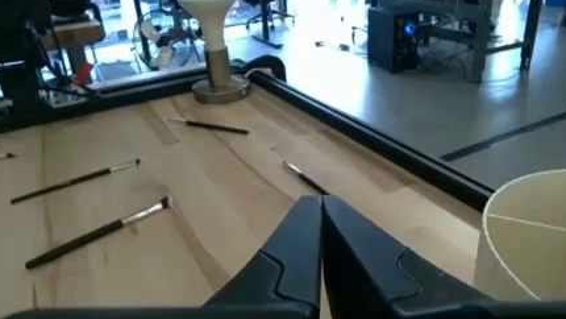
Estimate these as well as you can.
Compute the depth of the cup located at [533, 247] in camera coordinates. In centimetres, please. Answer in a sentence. The cup located at [533, 247] has a depth from the camera of 22.2 centimetres.
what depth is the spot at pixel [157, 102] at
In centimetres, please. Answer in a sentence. Relative to the camera, the spot at pixel [157, 102] sits at a depth of 72.5 centimetres.
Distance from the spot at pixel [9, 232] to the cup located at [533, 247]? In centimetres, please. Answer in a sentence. The straight-line distance between the cup located at [533, 247] and the spot at pixel [9, 232] is 43.0 centimetres.
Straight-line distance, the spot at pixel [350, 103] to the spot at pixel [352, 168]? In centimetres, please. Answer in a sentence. The actual distance between the spot at pixel [350, 103] and the spot at pixel [352, 168] is close to 263.0 centimetres.
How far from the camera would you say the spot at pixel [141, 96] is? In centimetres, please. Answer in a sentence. In camera coordinates, the spot at pixel [141, 96] has a depth of 72.6 centimetres.
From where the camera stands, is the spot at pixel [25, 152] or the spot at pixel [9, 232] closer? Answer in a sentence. The nearer to the camera, of the spot at pixel [25, 152] and the spot at pixel [9, 232], is the spot at pixel [9, 232].
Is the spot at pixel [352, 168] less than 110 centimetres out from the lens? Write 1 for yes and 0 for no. 1
